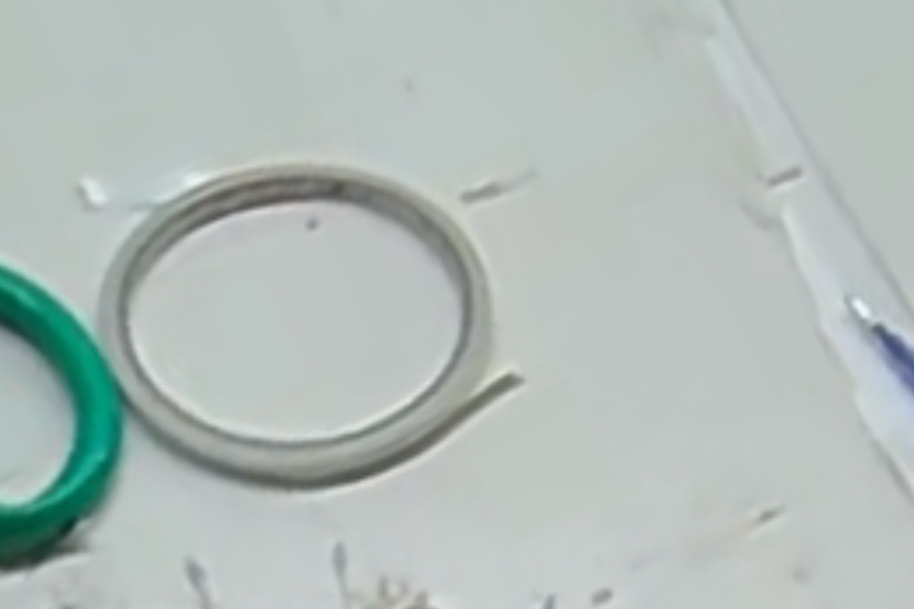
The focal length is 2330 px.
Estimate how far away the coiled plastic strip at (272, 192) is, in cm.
52.2
